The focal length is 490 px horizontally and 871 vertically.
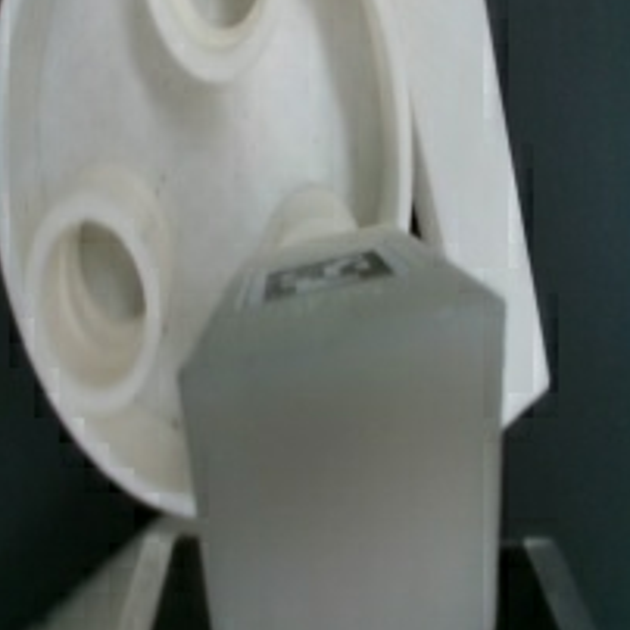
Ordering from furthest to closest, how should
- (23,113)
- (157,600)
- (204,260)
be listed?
1. (204,260)
2. (23,113)
3. (157,600)

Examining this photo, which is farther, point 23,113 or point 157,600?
point 23,113

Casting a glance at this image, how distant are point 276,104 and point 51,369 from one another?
0.072 m

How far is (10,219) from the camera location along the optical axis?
12.1 cm

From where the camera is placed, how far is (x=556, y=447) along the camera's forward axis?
0.182 meters

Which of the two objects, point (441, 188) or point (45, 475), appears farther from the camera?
point (45, 475)

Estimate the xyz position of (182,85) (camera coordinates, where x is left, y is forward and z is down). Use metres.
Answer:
(0.037, 0.137, -0.036)

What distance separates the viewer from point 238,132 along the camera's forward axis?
5.55 inches

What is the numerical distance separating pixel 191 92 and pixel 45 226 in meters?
0.043

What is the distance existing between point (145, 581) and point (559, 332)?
147mm

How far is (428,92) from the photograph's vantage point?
122 millimetres

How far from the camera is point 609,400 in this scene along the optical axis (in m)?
0.180

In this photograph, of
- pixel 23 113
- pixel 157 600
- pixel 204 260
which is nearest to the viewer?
pixel 157 600

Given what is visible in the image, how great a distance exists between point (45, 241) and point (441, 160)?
102 mm

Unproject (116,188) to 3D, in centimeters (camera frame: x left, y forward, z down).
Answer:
(5.4, 13.5, -1.9)

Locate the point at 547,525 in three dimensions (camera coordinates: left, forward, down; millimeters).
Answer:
(-88, 188, 45)

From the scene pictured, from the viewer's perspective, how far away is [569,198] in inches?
6.43

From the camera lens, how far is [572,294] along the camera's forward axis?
0.170m

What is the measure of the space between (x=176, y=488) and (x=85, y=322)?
39 millimetres

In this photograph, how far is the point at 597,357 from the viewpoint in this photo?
0.176m

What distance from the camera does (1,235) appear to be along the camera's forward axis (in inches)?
4.72

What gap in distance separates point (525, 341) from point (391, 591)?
0.088 metres
